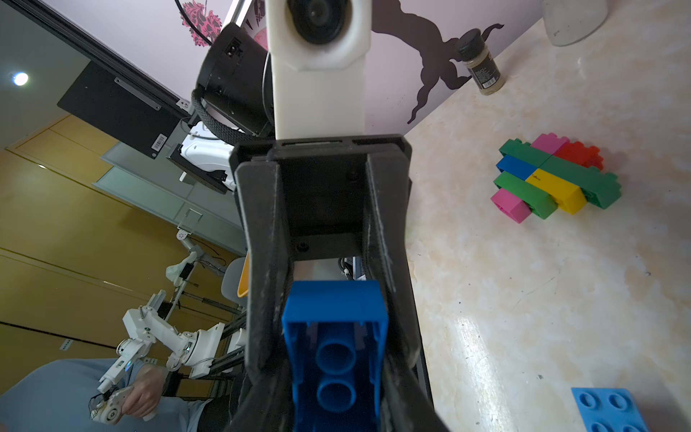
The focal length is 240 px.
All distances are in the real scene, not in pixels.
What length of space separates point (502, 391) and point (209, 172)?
1.514ft

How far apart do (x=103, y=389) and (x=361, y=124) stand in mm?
929

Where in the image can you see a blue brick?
[333,303]

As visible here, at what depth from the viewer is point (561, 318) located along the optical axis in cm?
24.1

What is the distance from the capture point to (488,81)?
44.3cm

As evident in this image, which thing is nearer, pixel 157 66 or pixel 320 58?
pixel 320 58

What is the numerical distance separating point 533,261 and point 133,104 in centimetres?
93.5

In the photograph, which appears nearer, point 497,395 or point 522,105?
point 497,395

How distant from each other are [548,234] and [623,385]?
0.454 ft

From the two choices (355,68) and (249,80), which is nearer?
(355,68)

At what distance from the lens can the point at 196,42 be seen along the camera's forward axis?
0.559 meters

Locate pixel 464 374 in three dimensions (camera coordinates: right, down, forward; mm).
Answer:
(147, 178, 281)

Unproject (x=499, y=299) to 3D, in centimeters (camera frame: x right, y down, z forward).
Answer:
(19.4, 10.0, 29.0)

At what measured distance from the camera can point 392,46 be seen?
55.0cm

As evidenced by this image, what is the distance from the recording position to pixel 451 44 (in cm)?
54.2

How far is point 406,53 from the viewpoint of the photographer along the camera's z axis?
558 mm

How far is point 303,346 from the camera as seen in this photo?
0.089 meters

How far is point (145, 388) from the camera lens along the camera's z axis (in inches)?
26.69
